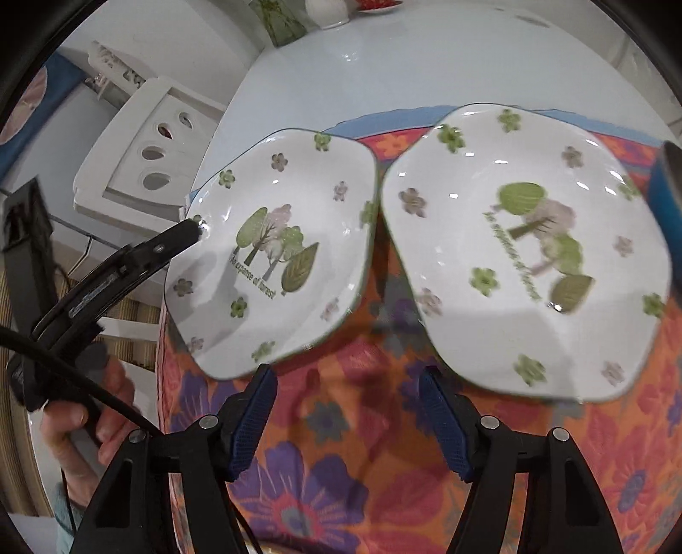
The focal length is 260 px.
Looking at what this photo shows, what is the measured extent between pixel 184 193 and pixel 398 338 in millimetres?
423

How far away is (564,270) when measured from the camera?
115 mm

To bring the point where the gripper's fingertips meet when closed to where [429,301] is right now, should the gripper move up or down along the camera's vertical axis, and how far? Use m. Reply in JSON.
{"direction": "up", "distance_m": 0.037}

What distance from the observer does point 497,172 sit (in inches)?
5.51

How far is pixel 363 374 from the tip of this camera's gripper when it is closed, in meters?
0.024

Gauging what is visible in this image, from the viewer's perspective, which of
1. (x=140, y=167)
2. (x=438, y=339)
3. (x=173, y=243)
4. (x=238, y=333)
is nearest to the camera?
(x=438, y=339)

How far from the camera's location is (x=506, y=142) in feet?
0.436

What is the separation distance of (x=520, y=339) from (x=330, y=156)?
0.555ft

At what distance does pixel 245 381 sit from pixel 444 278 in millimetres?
150

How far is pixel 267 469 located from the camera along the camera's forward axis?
155 mm

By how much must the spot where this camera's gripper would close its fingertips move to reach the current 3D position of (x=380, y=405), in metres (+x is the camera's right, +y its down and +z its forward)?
(0.020, 0.022, 0.013)

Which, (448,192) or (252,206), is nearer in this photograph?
(448,192)

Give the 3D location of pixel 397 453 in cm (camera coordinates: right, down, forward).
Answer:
(3.1, 8.7, 13.2)

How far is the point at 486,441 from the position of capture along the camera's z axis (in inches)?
2.58

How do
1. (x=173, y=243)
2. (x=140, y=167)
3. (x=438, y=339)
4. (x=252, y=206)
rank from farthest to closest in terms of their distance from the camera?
(x=140, y=167) > (x=252, y=206) > (x=173, y=243) > (x=438, y=339)

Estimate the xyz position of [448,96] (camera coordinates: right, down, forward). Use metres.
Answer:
(0.103, -0.204, 0.184)

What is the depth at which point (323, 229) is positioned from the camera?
178 mm

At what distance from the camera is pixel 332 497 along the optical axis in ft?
0.446

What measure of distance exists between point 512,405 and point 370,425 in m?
0.083

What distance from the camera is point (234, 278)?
7.90 inches

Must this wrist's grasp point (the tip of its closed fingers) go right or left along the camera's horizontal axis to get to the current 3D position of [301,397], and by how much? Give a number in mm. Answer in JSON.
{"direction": "left", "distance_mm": 28}

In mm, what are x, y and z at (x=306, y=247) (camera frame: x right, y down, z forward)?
(-26, -38, 180)

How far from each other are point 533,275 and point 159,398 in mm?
331

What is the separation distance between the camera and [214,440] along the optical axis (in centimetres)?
6.9

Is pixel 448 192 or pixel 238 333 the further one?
pixel 238 333

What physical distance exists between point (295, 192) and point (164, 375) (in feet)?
0.706
